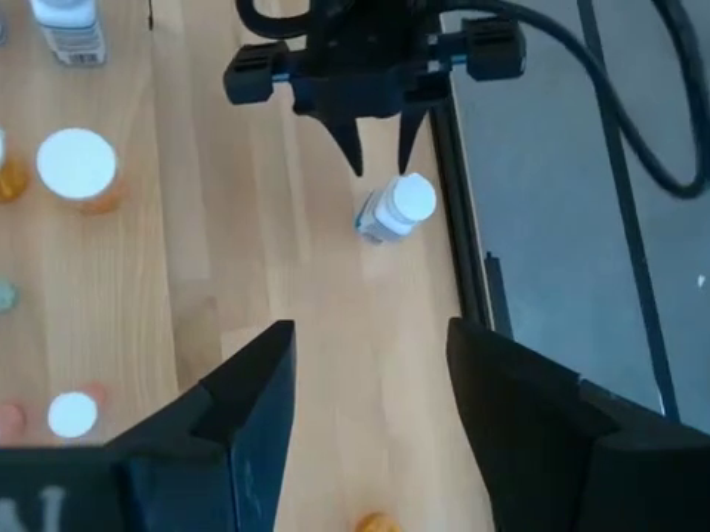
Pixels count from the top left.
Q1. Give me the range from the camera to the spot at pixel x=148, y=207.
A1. Approximately 359 millimetres.

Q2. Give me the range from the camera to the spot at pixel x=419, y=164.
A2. Approximately 496 millimetres.

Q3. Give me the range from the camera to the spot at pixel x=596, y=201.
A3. Approximately 1662 millimetres.

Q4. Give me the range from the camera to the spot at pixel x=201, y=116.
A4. Approximately 426 millimetres.

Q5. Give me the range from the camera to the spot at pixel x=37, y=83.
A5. Approximately 340 millimetres.

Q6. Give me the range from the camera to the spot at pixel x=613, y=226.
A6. Approximately 1674 millimetres.

